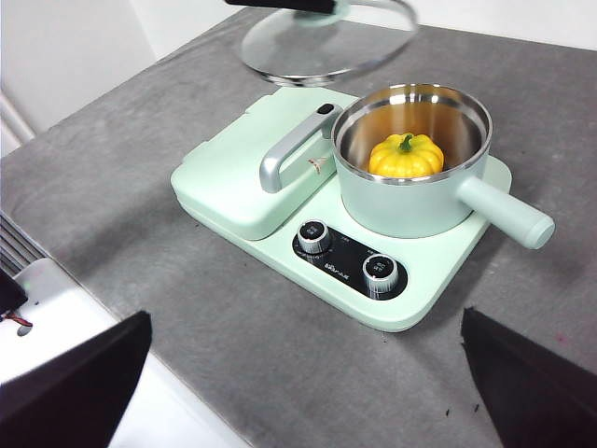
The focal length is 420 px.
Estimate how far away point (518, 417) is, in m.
0.095
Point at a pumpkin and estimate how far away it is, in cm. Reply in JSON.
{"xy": [406, 156], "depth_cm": 45.0}
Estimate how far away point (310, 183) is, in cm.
49.6
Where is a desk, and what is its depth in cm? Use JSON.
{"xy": [140, 167], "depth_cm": 70.4}
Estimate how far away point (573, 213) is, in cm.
49.0
